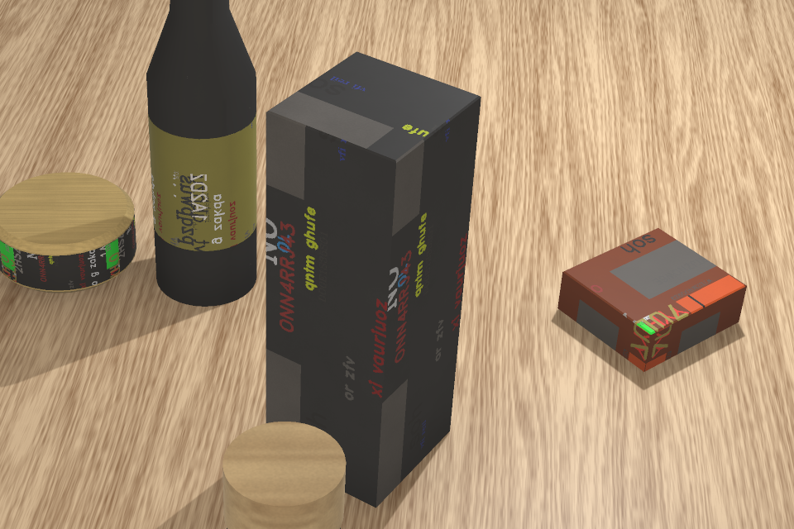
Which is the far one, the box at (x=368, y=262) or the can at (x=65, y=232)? the can
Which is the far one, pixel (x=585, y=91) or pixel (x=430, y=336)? pixel (x=585, y=91)
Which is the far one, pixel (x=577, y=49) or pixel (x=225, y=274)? pixel (x=577, y=49)
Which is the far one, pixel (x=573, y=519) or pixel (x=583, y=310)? pixel (x=583, y=310)
